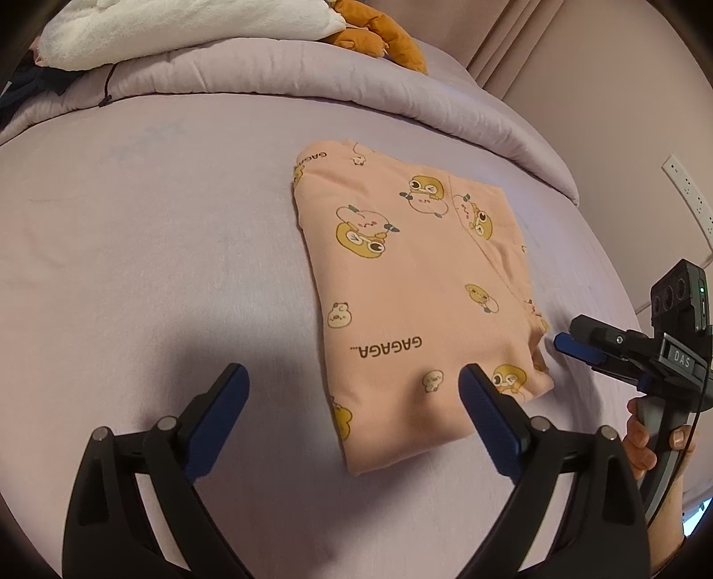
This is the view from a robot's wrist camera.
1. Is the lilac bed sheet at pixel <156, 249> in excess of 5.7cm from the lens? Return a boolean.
True
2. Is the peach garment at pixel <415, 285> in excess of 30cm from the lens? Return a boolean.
False
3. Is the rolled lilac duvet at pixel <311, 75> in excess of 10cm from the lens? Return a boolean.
True
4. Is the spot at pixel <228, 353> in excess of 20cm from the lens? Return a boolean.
False
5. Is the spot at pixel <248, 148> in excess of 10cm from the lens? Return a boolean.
True
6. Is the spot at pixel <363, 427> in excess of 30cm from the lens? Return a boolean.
False
